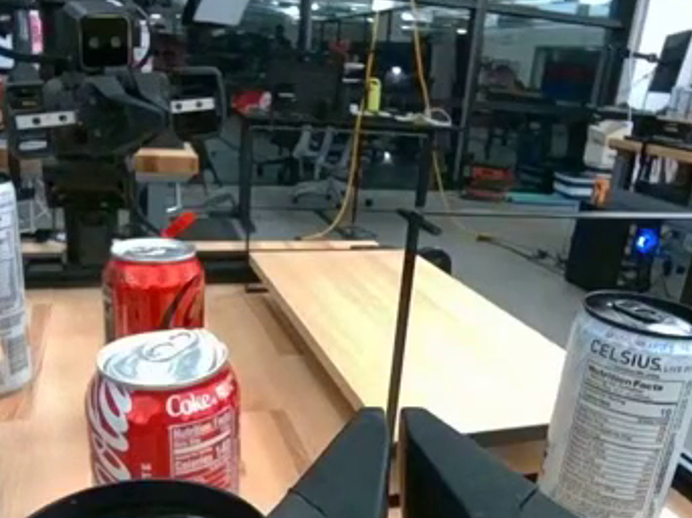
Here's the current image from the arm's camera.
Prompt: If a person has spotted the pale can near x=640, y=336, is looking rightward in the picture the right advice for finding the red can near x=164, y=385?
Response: No.

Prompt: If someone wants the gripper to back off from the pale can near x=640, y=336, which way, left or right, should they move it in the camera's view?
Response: Left.

